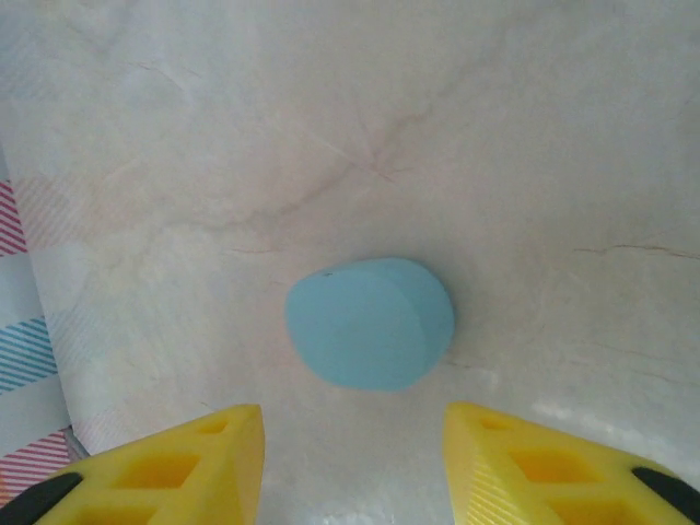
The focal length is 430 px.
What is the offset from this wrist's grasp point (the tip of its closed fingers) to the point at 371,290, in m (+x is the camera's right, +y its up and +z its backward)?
(0.006, 0.027, -0.037)

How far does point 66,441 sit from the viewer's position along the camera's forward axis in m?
0.612

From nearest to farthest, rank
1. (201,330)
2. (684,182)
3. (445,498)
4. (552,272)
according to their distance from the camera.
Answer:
(684,182)
(552,272)
(445,498)
(201,330)

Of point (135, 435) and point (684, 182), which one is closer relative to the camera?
point (684, 182)

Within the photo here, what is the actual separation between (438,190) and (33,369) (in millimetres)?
631

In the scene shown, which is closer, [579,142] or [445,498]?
[579,142]

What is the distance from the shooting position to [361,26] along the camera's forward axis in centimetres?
13.6

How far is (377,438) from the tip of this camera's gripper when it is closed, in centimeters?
9.5

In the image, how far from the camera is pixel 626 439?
0.377 feet

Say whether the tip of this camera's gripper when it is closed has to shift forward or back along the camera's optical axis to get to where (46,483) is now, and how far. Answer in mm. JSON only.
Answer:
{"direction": "back", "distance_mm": 32}

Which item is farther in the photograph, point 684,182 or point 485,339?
point 485,339

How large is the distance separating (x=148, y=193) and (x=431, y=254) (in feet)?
0.627

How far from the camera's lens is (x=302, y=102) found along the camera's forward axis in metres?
0.160

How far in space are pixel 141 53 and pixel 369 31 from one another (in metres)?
0.149

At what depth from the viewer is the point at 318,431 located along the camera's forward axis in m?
0.205

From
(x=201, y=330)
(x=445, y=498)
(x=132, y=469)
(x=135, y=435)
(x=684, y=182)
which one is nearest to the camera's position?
(x=132, y=469)

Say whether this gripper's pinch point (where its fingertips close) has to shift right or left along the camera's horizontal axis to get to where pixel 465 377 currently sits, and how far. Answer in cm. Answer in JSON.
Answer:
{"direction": "right", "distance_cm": 3.9}

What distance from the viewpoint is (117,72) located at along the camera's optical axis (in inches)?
9.63

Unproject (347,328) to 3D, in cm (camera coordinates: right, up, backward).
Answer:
(0.1, -2.1, -14.0)

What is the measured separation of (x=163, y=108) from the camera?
222 mm

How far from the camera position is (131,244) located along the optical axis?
290 mm

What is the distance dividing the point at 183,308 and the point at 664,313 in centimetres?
24.0

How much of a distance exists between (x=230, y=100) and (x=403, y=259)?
107mm

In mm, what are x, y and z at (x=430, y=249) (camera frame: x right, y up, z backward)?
(28, 5, -140)

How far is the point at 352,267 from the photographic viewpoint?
0.141 metres

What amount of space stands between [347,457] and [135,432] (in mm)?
281

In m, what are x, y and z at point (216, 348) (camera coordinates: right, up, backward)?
(-0.075, -0.049, -0.250)
